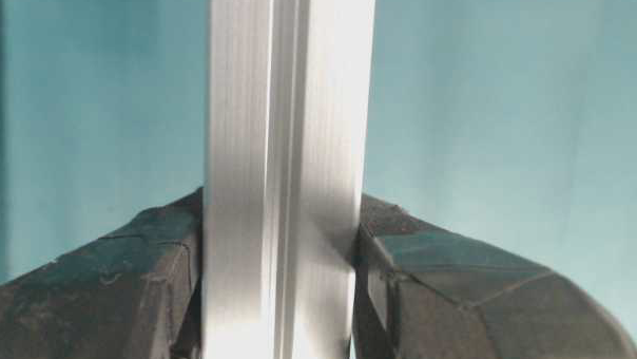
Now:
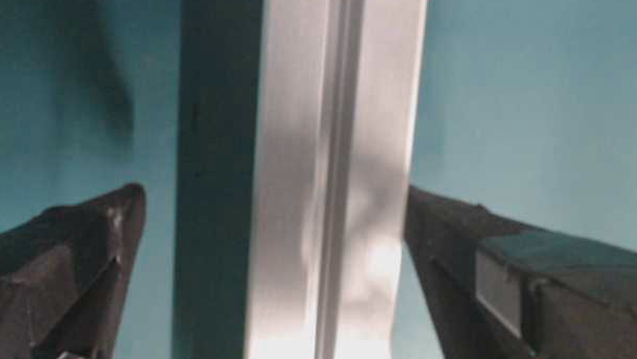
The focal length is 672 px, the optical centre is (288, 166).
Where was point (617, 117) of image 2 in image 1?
[463, 42]
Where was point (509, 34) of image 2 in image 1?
[412, 2]
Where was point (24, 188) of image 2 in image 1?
[181, 73]
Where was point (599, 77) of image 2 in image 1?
[454, 23]
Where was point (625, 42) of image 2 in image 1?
[467, 6]
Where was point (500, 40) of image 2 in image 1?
[407, 5]
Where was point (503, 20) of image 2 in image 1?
out of view
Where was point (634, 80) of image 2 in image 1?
[471, 25]
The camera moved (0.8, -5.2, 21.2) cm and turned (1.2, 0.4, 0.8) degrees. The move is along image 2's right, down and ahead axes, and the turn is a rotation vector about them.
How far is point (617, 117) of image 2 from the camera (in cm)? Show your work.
In image 1: (463, 42)
Lens distortion: small
Without the rotation = (463, 42) rotated by (-1.2, -0.4, -0.8) degrees = (456, 54)
Shift in x = 456 - 617 = -161 px
Pixels from centre = 456 - 288 = 168 px
Depth = (focal length * move right - pixels from centre * move ahead) / shift = (672 * 0.8 - 168 * 21.2) / (-161) = (537.6 - 3561.6) / (-161) = -3024 / (-161) = 18.8 cm
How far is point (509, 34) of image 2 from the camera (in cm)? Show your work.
In image 1: (412, 2)
Lens distortion: small
Without the rotation = (412, 2) rotated by (-1.2, -0.4, -0.8) degrees = (404, 15)
Shift in x = 404 - 509 = -105 px
Pixels from centre = 404 - 288 = 116 px
Depth = (focal length * move right - pixels from centre * move ahead) / shift = (672 * 0.8 - 116 * 21.2) / (-105) = (537.6 - 2459.2) / (-105) = -1921.6 / (-105) = 18.3 cm
